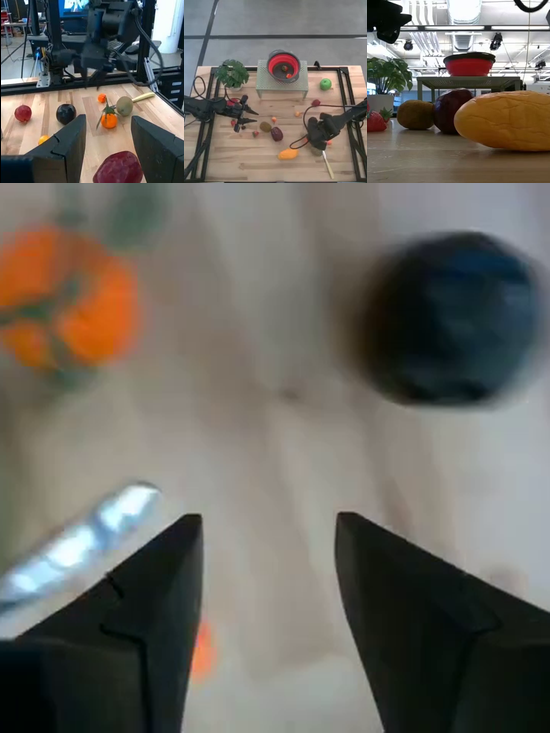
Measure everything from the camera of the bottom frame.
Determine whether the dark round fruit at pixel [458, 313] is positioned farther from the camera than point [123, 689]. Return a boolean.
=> True
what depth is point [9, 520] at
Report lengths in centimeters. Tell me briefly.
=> Measured from the camera, point [9, 520] is 15.3 centimeters away.
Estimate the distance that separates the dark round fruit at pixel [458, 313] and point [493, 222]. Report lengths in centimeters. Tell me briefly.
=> The distance separating the dark round fruit at pixel [458, 313] and point [493, 222] is roughly 6.8 centimeters.
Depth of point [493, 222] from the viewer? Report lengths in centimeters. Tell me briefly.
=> The z-distance from the camera to point [493, 222] is 18.6 centimeters.
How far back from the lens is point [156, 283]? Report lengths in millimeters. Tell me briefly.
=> Point [156, 283] appears at a camera distance of 167 millimeters.
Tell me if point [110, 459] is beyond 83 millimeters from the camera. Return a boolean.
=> True
